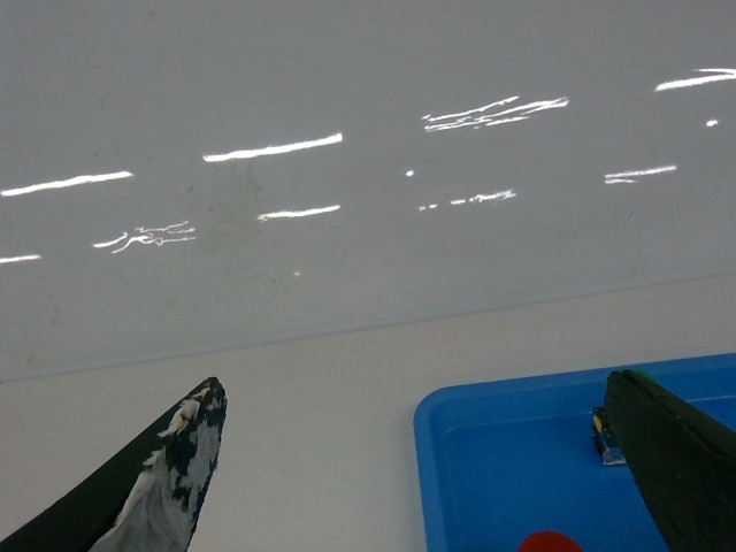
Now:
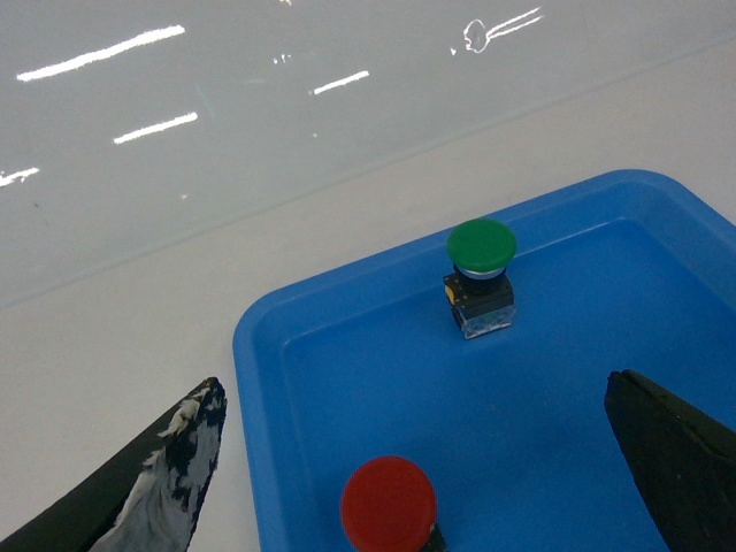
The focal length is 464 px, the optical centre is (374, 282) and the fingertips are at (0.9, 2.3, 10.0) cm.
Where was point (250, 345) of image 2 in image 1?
[428, 425]
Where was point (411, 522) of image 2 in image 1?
out of view
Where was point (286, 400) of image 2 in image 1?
[448, 476]
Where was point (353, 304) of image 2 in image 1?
[508, 412]
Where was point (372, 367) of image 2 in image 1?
[520, 467]
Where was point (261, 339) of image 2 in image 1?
[435, 423]
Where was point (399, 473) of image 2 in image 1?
[562, 542]
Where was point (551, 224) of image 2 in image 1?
[690, 385]
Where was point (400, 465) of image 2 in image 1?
[562, 538]
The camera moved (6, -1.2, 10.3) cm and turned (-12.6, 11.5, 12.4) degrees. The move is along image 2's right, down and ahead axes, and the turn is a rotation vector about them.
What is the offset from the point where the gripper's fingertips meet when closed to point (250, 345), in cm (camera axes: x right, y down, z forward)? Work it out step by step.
In image 1: (428, 425)
Lens distortion: small
Corrected for the turn = (428, 425) rotated by (12.6, -11.5, -12.4) degrees = (352, 314)
Shift in x = 352 - 250 = 102 px
Pixels from centre = 352 - 374 = -22 px
Depth = (focal length * move right - pixels from centre * move ahead) / shift = (464 * 6 - (-22) * 10.3) / 102 = (2784 - (-226.6)) / 102 = 3010.6 / 102 = 29.5 cm
Right of the camera = (x - centre x) * depth / focal length = (250 - 374) * 29.5 / 464 = -7.9 cm
Down from the camera = (y - centre y) * depth / focal length = (345 - 282) * 29.5 / 464 = 4.0 cm
Offset = (right, down, depth) - fingertips = (-7.9, 4.0, 29.5) - (0.9, 2.3, 10.0) = (-8.8, 1.7, 19.5) cm
Between the fingers? no
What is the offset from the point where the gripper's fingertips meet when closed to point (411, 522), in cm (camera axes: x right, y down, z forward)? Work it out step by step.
In image 1: out of view, so can't triangulate
Depth ~ 17.3 cm
Right of the camera ~ 1.4 cm
Down from the camera ~ 9.1 cm
Offset = (right, down, depth) - fingertips = (1.4, 9.1, 17.3) - (0.9, 2.3, 10.0) = (0.5, 6.8, 7.3) cm
Between the fingers? no
